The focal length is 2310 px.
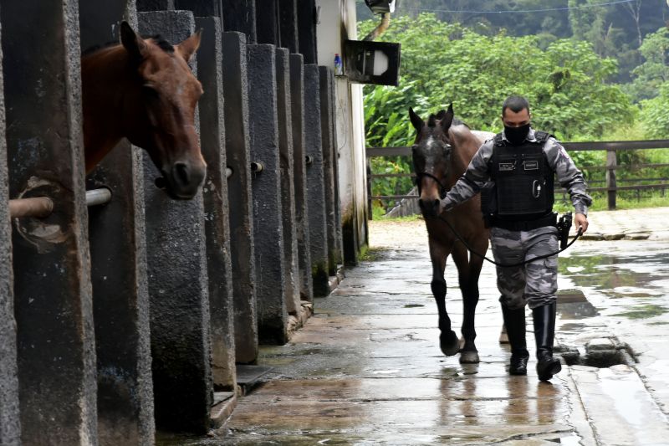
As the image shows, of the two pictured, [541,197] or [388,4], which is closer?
[541,197]

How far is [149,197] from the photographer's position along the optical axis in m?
12.0

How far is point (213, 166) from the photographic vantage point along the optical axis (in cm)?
1302

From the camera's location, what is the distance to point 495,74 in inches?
3038

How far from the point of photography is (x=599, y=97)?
3043 inches

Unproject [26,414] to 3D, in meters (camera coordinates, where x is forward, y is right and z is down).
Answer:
(7.93, -1.06, 0.66)

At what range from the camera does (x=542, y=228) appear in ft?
46.3

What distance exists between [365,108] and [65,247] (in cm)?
4379

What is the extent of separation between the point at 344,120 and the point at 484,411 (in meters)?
17.6

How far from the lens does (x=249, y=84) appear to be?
17061mm

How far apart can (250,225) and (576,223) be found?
2.53 metres

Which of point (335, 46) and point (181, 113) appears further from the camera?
point (335, 46)

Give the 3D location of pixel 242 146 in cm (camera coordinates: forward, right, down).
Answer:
(1496, -59, -49)

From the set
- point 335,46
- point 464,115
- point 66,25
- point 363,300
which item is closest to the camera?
point 66,25

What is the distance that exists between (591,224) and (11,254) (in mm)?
31998

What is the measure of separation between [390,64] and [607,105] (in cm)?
4714

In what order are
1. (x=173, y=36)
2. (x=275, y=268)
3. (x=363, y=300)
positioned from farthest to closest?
(x=363, y=300) → (x=275, y=268) → (x=173, y=36)

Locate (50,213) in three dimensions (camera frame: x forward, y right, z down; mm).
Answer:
(7732, -948, -31)

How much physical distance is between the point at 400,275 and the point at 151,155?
18.1 m

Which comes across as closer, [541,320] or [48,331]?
[48,331]

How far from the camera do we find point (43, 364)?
7.78m

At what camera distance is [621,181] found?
52.3 metres

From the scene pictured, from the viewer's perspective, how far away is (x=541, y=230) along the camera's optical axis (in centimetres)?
1411
